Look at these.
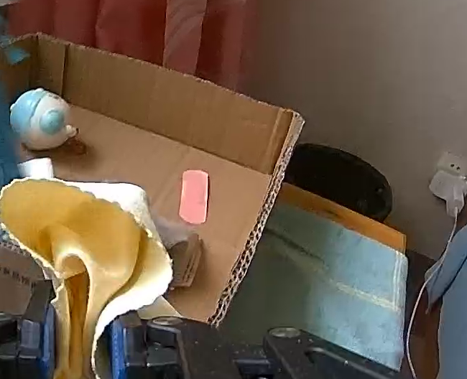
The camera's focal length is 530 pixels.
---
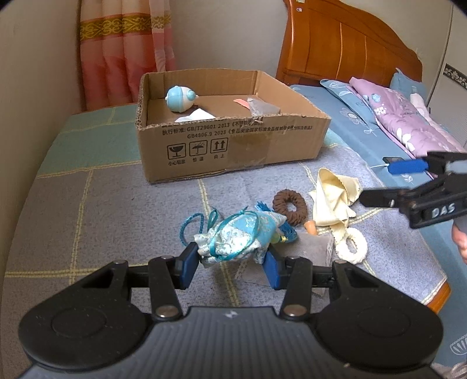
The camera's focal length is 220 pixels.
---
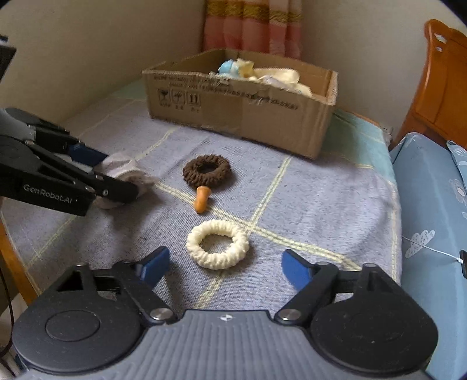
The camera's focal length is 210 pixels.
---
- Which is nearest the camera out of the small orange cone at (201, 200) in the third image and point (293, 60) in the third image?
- The small orange cone at (201, 200) in the third image
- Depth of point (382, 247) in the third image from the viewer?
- 16.8 cm
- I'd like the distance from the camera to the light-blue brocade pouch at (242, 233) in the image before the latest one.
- 12.9 cm
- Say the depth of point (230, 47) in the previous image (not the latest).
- 95.1 cm
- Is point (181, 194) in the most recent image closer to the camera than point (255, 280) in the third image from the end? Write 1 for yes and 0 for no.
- 1
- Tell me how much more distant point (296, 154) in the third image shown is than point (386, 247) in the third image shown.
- 8.3 cm
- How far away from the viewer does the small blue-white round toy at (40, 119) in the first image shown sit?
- 37.5 cm
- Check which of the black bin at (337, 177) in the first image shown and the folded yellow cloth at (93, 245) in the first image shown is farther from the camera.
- The black bin
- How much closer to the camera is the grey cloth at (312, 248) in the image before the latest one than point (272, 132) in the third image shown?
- 5.4 cm
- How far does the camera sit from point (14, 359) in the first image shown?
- 8.5 cm
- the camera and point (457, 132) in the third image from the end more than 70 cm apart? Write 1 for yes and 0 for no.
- 1
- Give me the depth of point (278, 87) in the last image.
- 19.9 cm
